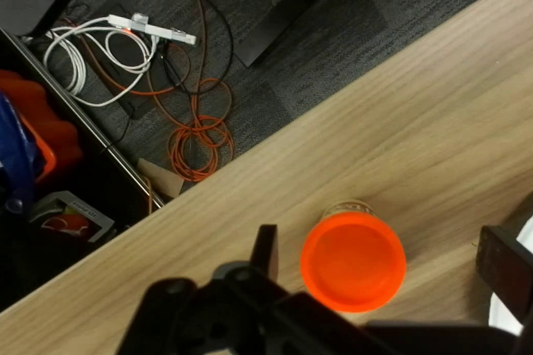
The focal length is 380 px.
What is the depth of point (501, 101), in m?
0.210
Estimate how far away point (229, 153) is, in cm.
134.8
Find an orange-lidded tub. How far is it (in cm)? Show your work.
Location: (353, 261)
Opposite edges: (314, 225), (390, 299)
Span in pixels = sqrt((390 - 314)^2 + (299 - 225)^2) = 106 px
Physical span: about 5.2 cm
Distance from the camera = focal length * physical span / span in pixels = 380 * 5.2 / 106 = 18.6 cm
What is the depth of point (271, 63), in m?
1.257
